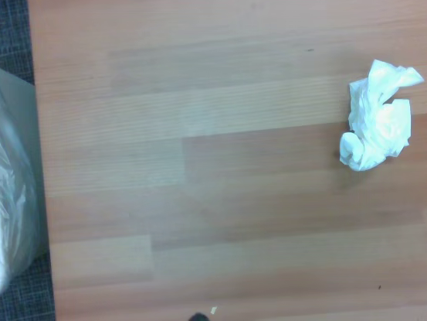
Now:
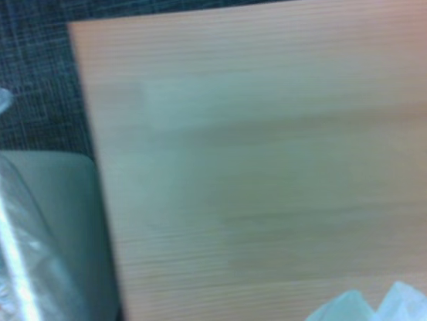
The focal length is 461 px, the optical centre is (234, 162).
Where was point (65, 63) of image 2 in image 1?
hidden
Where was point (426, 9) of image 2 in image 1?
out of view
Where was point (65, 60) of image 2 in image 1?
hidden
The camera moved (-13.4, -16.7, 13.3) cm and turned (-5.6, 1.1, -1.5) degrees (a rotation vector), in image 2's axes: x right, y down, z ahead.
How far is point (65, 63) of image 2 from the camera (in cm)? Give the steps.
Same point in image 1: hidden, so can't triangulate
Estimated depth ≈ 87.7 cm
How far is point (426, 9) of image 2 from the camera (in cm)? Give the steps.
Same point in image 1: out of view, so can't triangulate
Estimated depth ≈ 38.2 cm
